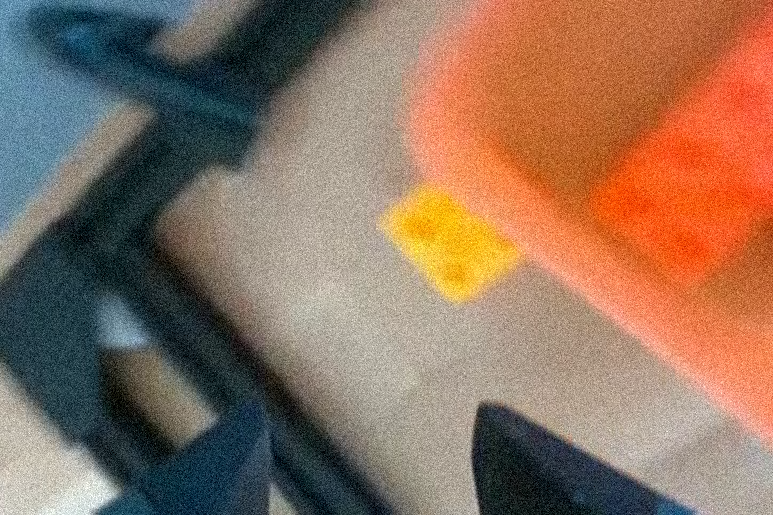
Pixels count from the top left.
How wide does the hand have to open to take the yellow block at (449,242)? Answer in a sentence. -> Measured across, the yellow block at (449,242) comes to 23 mm.
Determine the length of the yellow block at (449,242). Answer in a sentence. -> A ruler laid along the yellow block at (449,242) would read about 35 mm.
